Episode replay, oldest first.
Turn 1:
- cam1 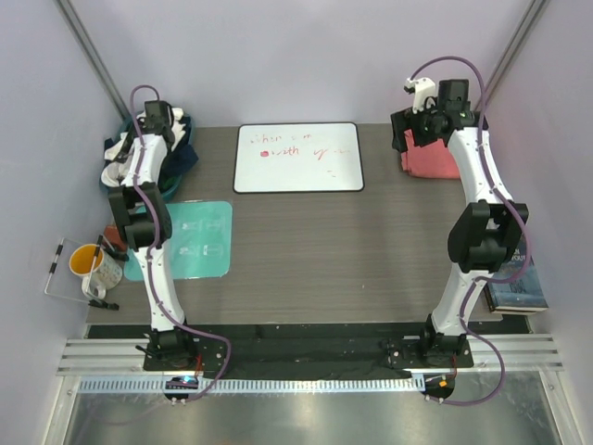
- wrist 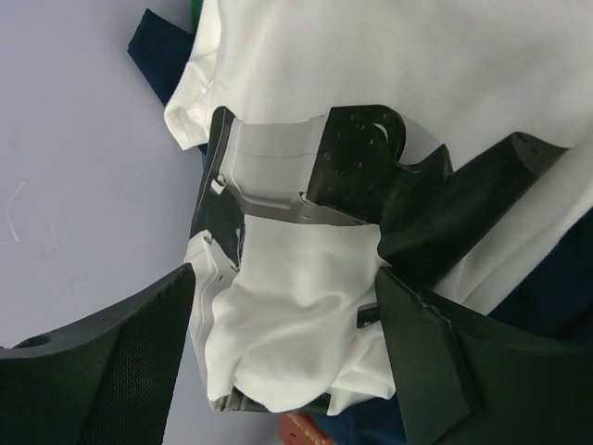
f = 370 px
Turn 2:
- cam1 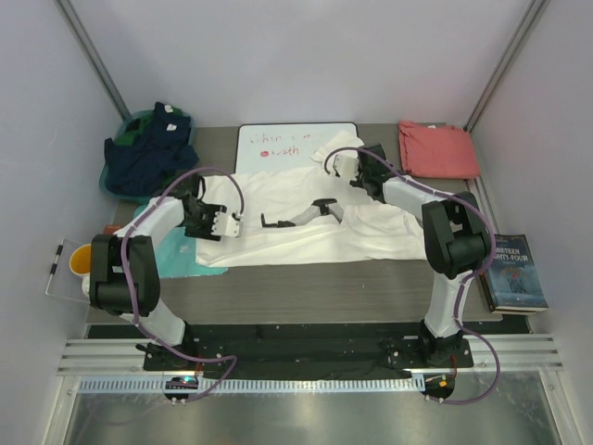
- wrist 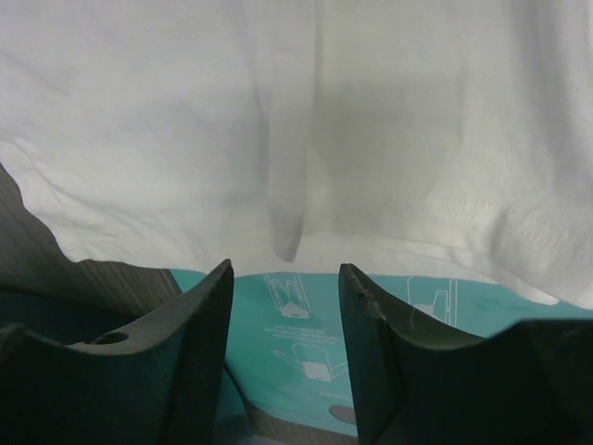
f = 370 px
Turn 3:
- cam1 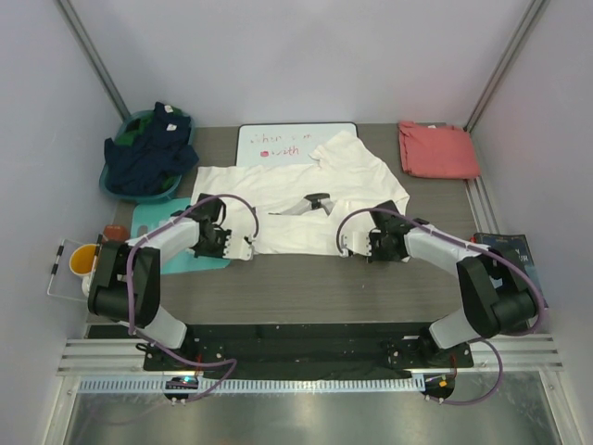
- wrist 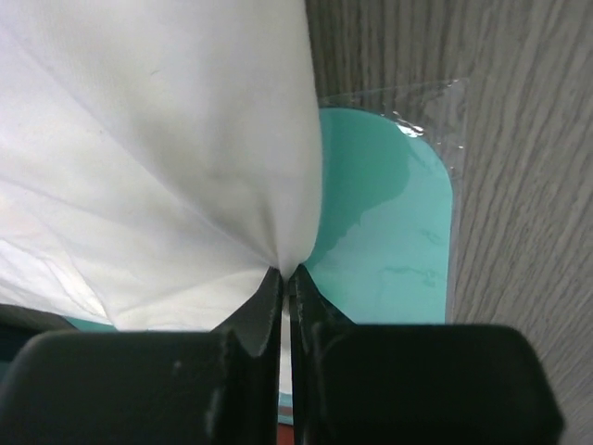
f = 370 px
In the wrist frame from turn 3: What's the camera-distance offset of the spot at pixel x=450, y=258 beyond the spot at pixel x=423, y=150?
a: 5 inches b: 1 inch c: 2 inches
b
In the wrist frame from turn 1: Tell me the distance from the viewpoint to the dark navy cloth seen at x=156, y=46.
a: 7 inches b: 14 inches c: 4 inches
a
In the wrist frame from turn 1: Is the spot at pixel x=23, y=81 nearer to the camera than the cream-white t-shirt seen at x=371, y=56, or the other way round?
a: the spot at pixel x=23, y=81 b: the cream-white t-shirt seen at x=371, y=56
b
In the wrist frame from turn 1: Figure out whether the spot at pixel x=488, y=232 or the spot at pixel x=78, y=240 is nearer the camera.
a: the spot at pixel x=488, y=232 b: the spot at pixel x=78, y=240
a
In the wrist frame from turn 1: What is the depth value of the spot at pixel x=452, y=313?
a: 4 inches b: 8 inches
a
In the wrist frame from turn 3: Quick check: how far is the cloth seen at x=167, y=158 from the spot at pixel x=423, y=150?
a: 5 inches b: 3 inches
b
